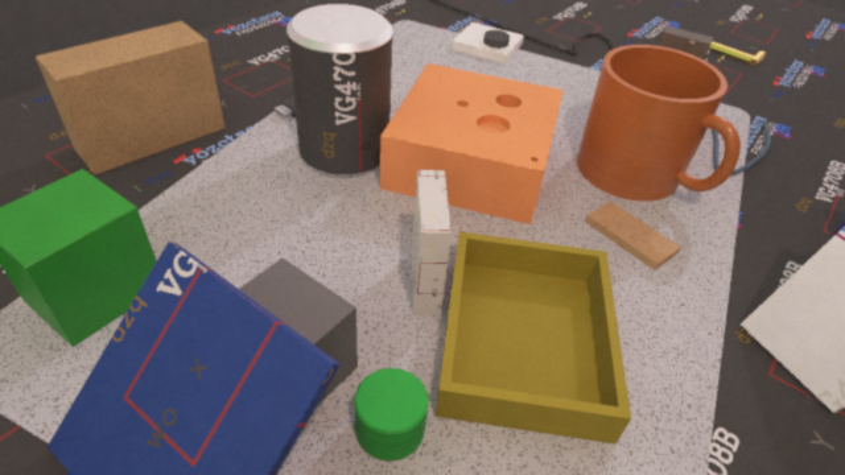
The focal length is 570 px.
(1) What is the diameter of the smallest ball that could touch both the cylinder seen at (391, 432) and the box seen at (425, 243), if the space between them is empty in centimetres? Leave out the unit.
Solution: 6
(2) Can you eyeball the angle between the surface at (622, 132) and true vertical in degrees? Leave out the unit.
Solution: 1
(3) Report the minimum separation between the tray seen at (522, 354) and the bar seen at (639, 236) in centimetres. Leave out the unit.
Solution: 4
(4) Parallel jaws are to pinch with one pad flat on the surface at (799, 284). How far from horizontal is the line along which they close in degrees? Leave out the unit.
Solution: 29
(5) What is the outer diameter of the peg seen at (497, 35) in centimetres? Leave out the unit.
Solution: 3
